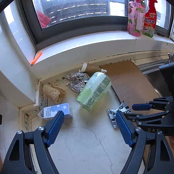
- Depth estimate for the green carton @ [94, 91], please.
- It's 8.2in away.
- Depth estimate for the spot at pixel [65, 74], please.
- It's 12.0in away.
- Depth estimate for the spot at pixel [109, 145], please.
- It's 6.9in away.
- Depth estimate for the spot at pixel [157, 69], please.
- It's 12.6in away.
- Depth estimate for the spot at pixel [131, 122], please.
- It's 3.2in away.
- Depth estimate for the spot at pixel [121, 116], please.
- It's 3.8in away.
